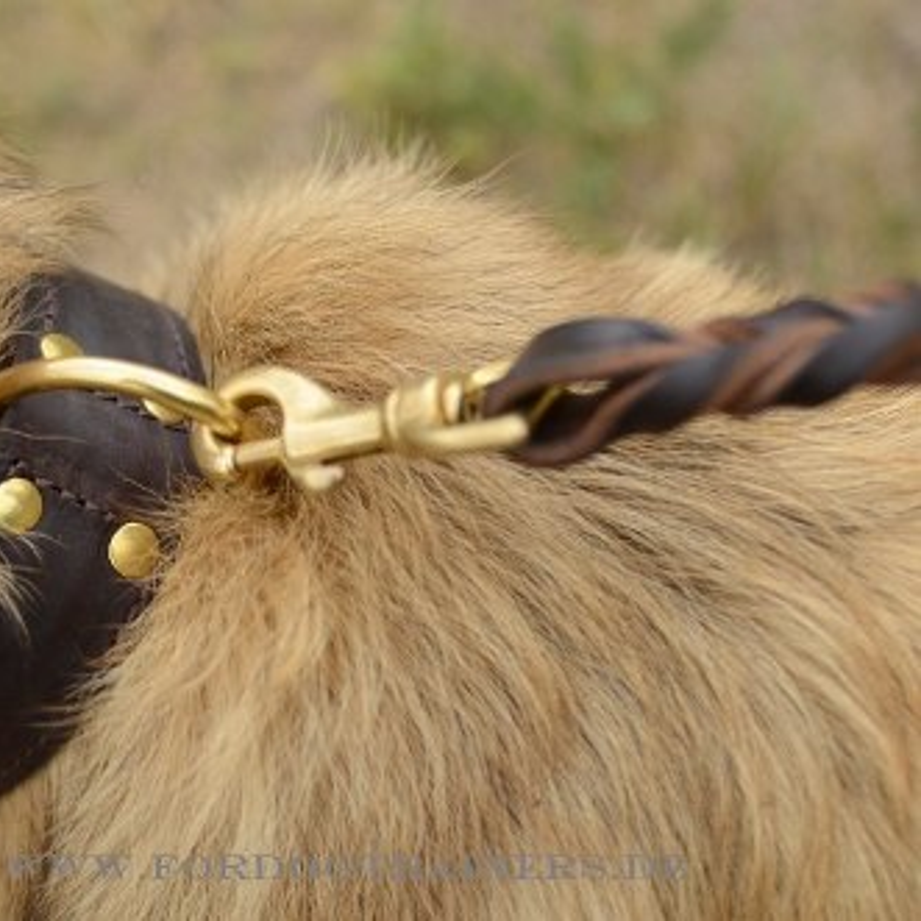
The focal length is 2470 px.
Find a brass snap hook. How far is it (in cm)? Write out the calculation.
Position in the image: (354, 427)
Endpoints: (193, 438), (546, 404)
Size in the image = sqrt((546 - 193)**2 + (438 - 404)**2) = 355 px
Real size ~ 6.5 cm
Depth = focal length * real size / size in the image = 2470 * 6.5 / 355 = 45.2 cm
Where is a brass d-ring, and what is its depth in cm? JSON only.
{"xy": [112, 382], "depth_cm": 47.4}
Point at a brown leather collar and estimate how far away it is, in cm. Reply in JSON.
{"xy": [57, 563], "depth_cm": 47.8}
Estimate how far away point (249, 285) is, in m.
0.530
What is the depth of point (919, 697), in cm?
48.8
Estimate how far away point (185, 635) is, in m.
0.487
